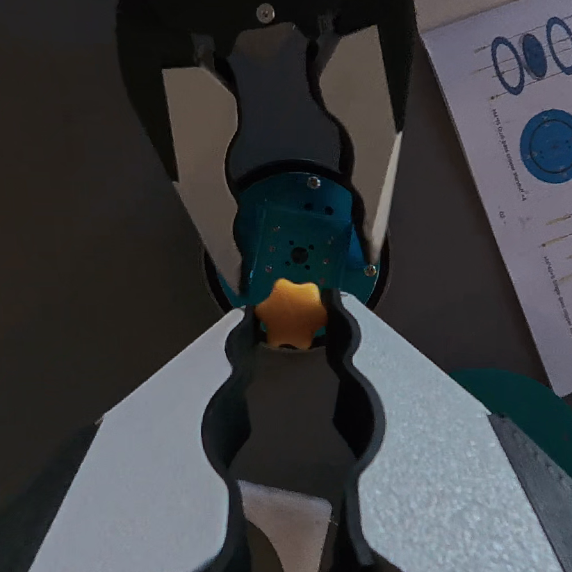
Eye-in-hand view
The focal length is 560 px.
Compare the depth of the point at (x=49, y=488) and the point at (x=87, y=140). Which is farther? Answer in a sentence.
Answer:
The point at (x=87, y=140) is more distant.
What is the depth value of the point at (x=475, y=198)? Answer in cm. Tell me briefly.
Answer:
31.0 cm.
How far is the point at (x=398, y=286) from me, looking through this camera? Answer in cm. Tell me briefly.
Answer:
Maybe 30.1 cm.
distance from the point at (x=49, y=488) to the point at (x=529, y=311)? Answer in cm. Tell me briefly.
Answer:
roughly 28.1 cm
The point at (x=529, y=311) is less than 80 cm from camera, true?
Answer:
yes
